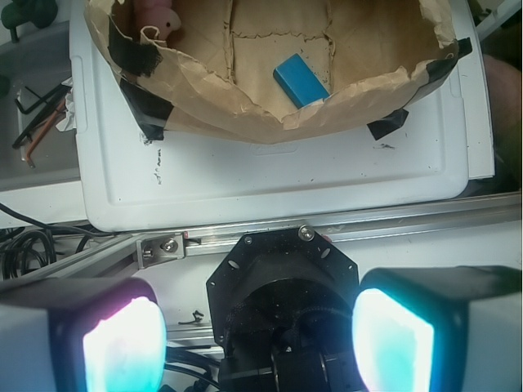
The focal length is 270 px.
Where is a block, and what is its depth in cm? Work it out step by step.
Pixel: (301, 80)
Edges: (286, 94), (313, 73)
Apparent size = √((313 − 286)² + (94 − 73)²) = 34 px
Actual size ≈ 3.4 cm
Distance = focal length × actual size / apparent size = 270 × 3.4 / 34 = 27.0 cm
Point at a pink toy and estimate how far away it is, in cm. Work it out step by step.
Pixel: (156, 16)
Edges: (136, 20), (180, 20)
Apparent size = 180 − 136 = 44 px
Actual size ≈ 4.3 cm
Distance = focal length × actual size / apparent size = 270 × 4.3 / 44 = 26.4 cm
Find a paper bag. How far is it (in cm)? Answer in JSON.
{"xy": [205, 91], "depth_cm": 15.4}
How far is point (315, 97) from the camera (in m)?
0.27
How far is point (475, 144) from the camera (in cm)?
26.9
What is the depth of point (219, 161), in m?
0.28
